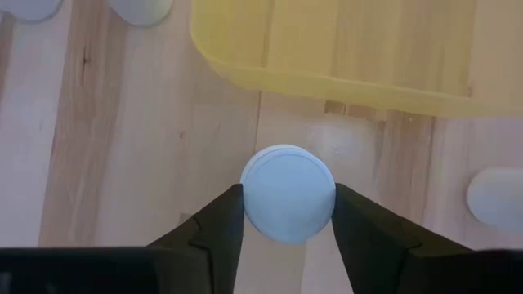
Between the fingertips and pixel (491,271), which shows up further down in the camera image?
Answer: Pixel (491,271)
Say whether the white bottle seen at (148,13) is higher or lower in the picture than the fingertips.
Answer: Higher
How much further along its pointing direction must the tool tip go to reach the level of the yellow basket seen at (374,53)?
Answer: Roughly 98 millimeters
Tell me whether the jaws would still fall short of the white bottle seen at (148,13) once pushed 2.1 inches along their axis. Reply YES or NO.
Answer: YES
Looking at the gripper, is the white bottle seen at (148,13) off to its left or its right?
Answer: Left
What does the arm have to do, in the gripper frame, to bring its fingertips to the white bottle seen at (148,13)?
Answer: Left: 85 millimeters, up: 78 millimeters, forward: 95 millimeters
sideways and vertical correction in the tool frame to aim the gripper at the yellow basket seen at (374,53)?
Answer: Right: 66 millimeters, up: 53 millimeters
